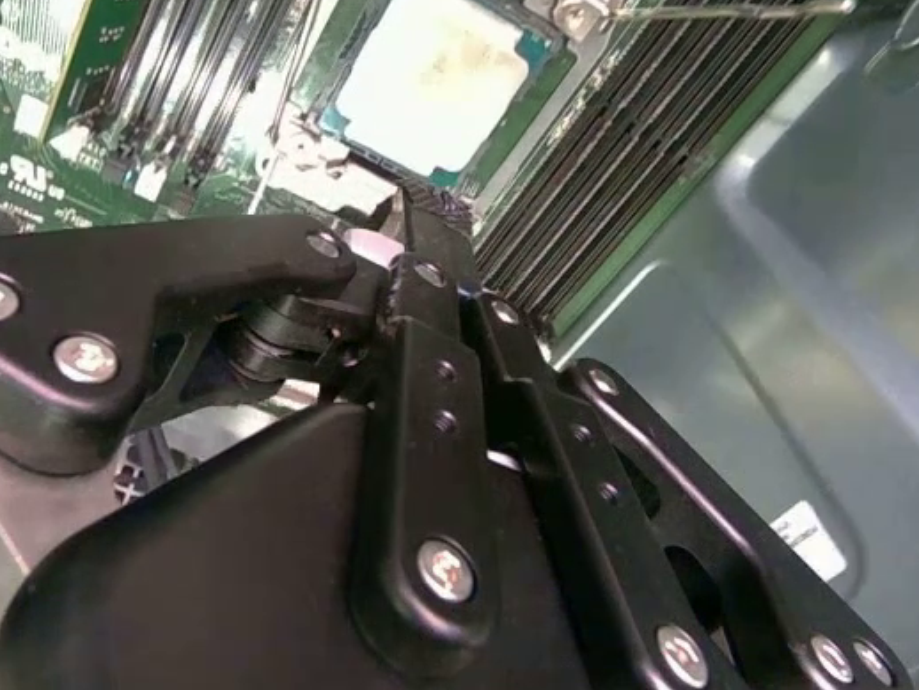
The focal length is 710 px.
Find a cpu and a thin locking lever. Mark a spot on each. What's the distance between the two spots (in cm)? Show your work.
Cpu: at (432, 78), depth ≈ 19.3 cm
Thin locking lever: at (731, 9), depth ≈ 18.6 cm
Difference across the image ≈ 8.1 cm
Depth difference = 19.3 − 18.6 = 0.7 cm
Distance = √(difference across the image² + depth difference²) = √(8.1² + 0.7²) = 8.1 cm
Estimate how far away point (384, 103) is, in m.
0.197
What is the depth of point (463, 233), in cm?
15.3
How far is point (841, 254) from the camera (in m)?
0.168
